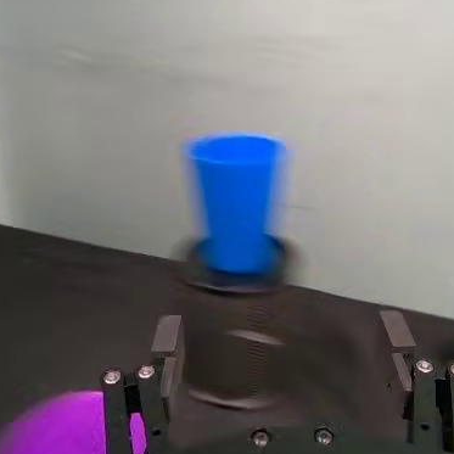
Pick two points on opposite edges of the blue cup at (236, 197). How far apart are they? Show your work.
Actual size ≈ 9.5 cm
Edge pixels: (236, 135), (236, 273)
Apparent size = 273 - 135 = 138 px
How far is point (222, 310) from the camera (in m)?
0.302
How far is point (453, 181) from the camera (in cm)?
65.6
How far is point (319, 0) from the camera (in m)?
0.644
